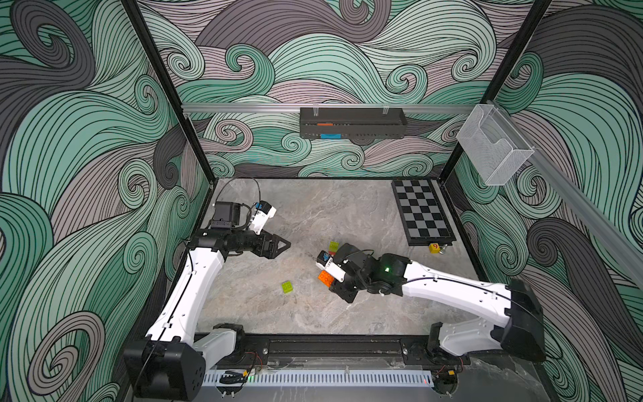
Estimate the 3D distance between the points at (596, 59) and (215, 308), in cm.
127.8
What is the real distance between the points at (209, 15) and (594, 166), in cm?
114.1
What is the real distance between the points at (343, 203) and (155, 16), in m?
0.94
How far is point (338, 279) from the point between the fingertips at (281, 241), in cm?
21.6
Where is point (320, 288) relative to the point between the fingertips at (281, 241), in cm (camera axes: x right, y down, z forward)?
12.6, 19.3, 12.5
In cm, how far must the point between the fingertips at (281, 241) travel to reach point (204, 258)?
28.7
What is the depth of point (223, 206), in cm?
60.1
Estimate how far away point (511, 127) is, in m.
0.81
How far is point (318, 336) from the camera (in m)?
0.78
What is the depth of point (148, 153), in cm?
81.5
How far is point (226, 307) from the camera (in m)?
0.84
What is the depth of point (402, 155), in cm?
118.2
